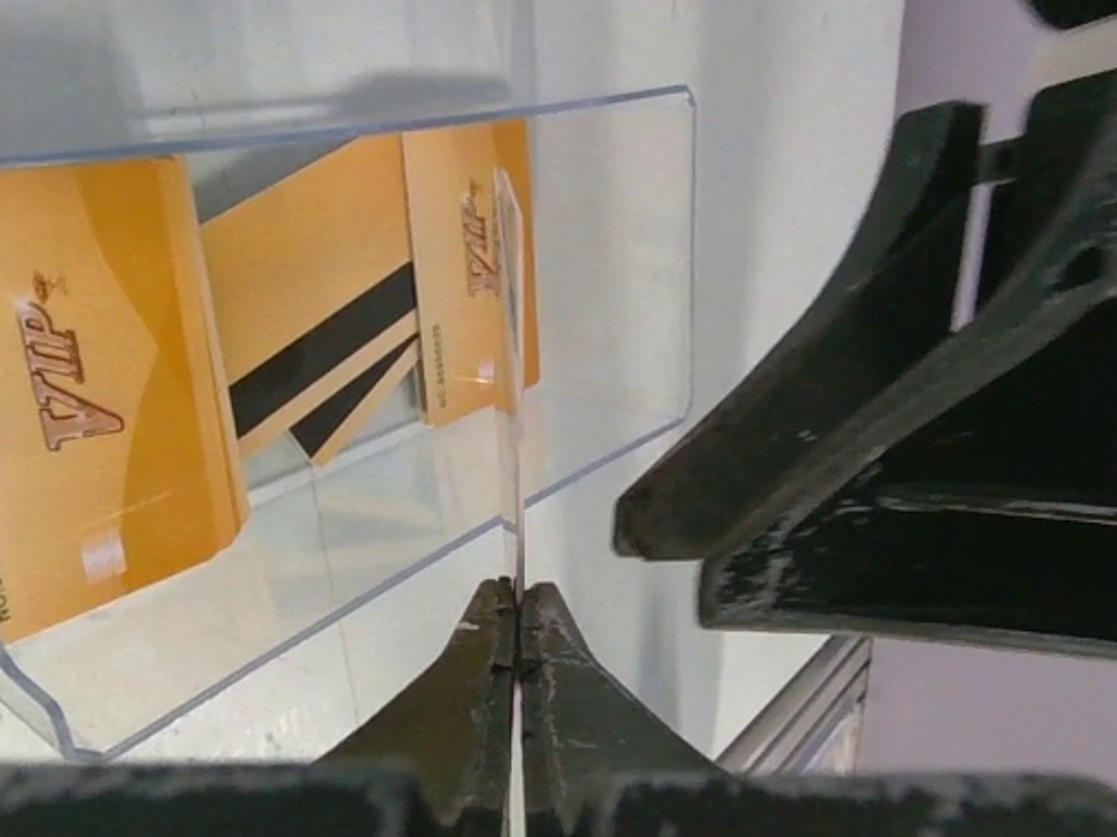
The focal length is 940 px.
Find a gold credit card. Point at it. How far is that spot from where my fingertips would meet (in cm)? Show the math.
Where the fingertips would meet: at (521, 605), depth ≈ 14.9 cm
Gold credit card: at (51, 313), depth ≈ 17.2 cm
Forward = object depth - fingertip depth = 17.2 - 14.9 = 2.3 cm
Right of the fingertips ≈ -8.7 cm
Down from the fingertips ≈ -5.0 cm
Distance = √(forward² + right² + down²) = √(2.3² + (-8.7)² + (-5.0)²) = 10.3 cm
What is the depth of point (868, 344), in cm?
18.9
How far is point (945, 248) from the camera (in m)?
0.19
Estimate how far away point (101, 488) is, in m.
0.19
